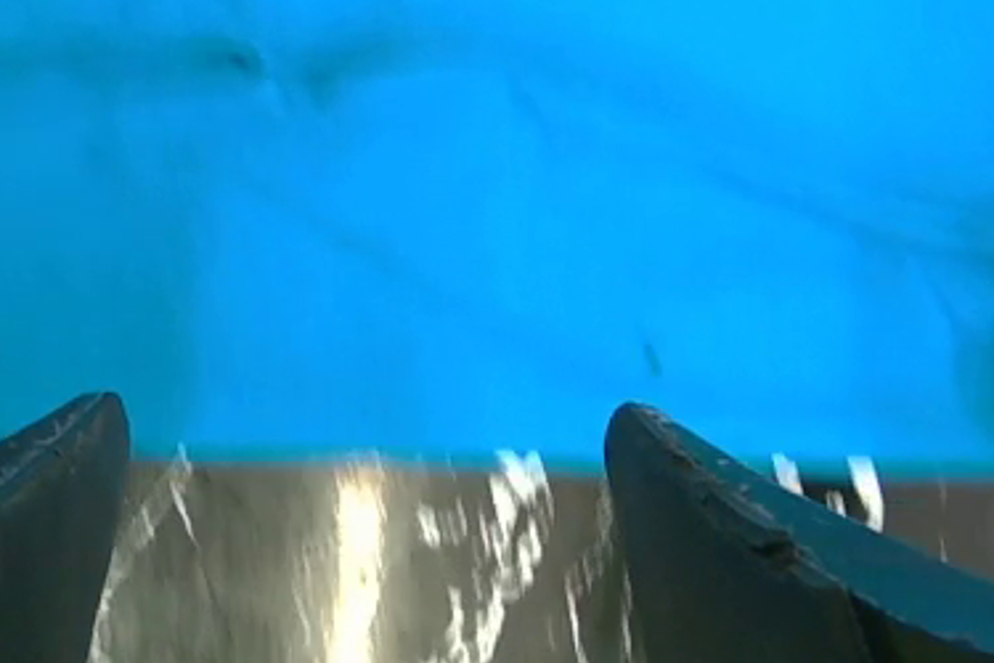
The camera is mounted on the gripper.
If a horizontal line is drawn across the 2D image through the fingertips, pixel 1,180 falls above it.
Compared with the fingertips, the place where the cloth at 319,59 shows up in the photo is higher.
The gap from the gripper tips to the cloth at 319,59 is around 15.9 centimetres.
